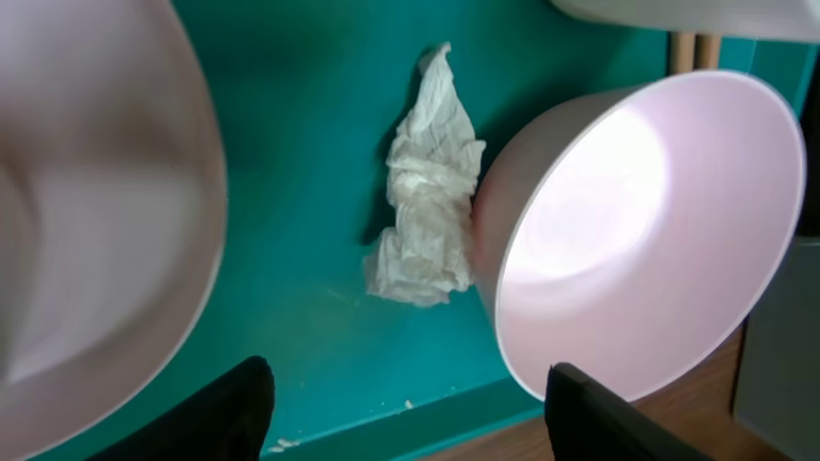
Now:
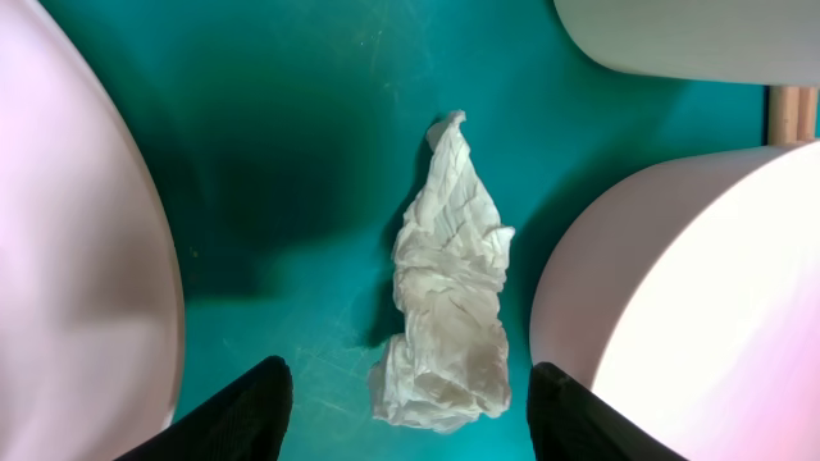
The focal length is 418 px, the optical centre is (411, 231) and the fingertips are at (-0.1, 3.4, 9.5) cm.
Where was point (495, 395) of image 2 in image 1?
[463, 271]
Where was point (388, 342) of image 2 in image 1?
[380, 234]
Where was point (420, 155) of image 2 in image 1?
[412, 79]
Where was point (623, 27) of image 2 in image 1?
out of view
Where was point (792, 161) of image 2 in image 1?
[671, 86]
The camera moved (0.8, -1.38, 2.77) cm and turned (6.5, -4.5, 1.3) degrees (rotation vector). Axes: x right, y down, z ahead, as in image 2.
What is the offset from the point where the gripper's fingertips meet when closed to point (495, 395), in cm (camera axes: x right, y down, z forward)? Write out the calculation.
In image 1: (463, 271)
Lens distortion: small
Corrected for the turn = (463, 271) rotated by (-6.5, 4.5, -1.3) degrees = (499, 319)
Parallax in y = 319 - 395 = -76 px
Pixels from centre = 319 - 231 = 88 px
Depth = (focal length × move down - pixels from centre × move ahead) / parallax = (418 × (-1.38) - 88 × 2.77) / (-76) = (-576.84 - 243.76) / (-76) = -820.6 / (-76) = 10.8 cm
Right of the camera = (x - centre x) × depth / focal length = (495 - 411) × 10.8 / 418 = 2.2 cm
Down from the camera = (y - centre y) × depth / focal length = (395 - 231) × 10.8 / 418 = 4.2 cm
From the fingertips = (right, down, depth) - fingertips = (2.2, 4.2, 10.8) - (-0.1, 3.4, 9.5) = (2.3, 0.8, 1.3) cm
Between the fingers? maybe
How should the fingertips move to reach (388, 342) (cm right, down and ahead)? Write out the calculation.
In image 1: (380, 234)
Lens distortion: small
Corrected for the turn = (380, 234) rotated by (-6.5, 4.5, -1.3) degrees = (413, 282)
Parallax in y = 282 - 342 = -60 px
Pixels from centre = 282 - 231 = 51 px
Depth = (focal length × move down - pixels from centre × move ahead) / parallax = (418 × (-1.38) - 51 × 2.77) / (-60) = (-576.84 - 141.27) / (-60) = -718.11 / (-60) = 12.0 cm
Right of the camera = (x - centre x) × depth / focal length = (388 - 411) × 12.0 / 418 = -0.7 cm
Down from the camera = (y - centre y) × depth / focal length = (342 - 231) × 12.0 / 418 = 3.2 cm
From the fingertips = (right, down, depth) - fingertips = (-0.7, 3.2, 12.0) - (-0.1, 3.4, 9.5) = (-0.6, -0.2, 2.5) cm
Between the fingers? no
